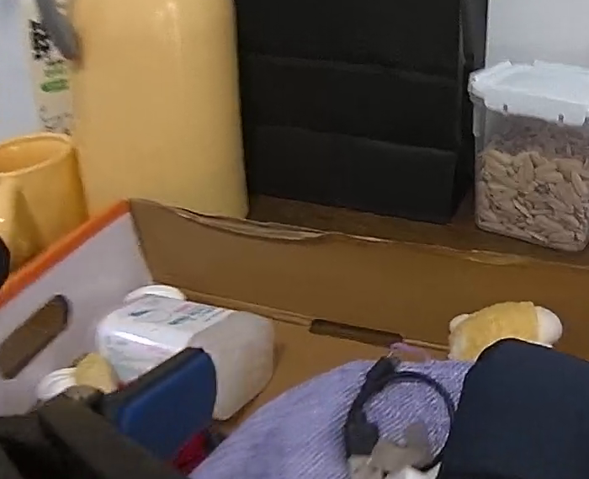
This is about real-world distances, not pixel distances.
As the crow flies, pixel (74, 129) to pixel (387, 199) is 268 mm.
From where the picture was taken, pixel (84, 37) is about 417 mm away.
Relative to the camera, pixel (9, 194) is deeper than pixel (494, 364) by 209 mm.
